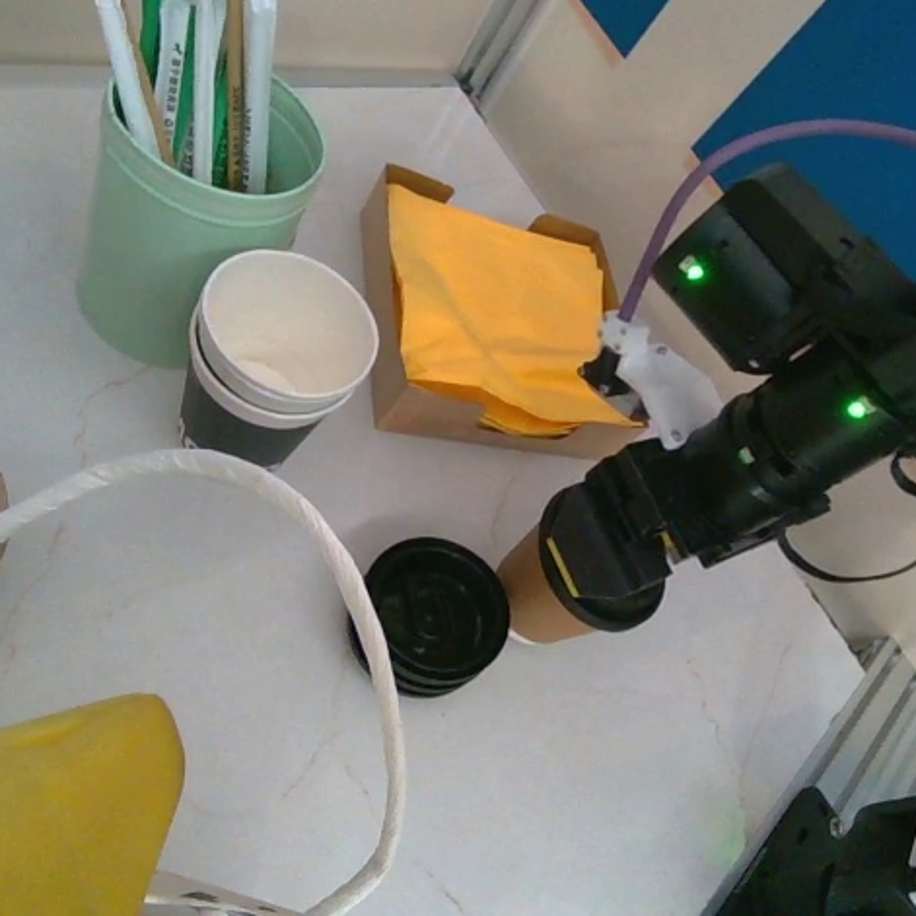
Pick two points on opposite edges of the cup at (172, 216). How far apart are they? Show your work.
Real size ≈ 10.2 cm
Opposite edges: (92, 205), (294, 233)
Size in pixels = √((294 - 92)² + (233 - 205)²) = 204 px
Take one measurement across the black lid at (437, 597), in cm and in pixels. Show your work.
Real size ≈ 8.7 cm
Opposite edges: (420, 540), (464, 683)
Size in pixels = √((464 - 420)² + (683 - 540)²) = 150 px
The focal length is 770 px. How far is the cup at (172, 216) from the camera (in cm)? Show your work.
Depth = focal length · real size / size in pixels = 770 · 10.2 / 204 = 38.5 cm
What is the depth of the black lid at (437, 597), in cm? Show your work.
Depth = focal length · real size / size in pixels = 770 · 8.7 / 150 = 44.7 cm
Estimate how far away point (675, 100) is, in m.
0.717
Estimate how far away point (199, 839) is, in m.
0.368
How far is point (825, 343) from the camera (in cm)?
30.7
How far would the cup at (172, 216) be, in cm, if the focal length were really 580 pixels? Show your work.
Depth = focal length · real size / size in pixels = 580 · 10.2 / 204 = 29.0 cm
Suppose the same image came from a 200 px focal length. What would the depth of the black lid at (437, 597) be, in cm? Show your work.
Depth = focal length · real size / size in pixels = 200 · 8.7 / 150 = 11.6 cm
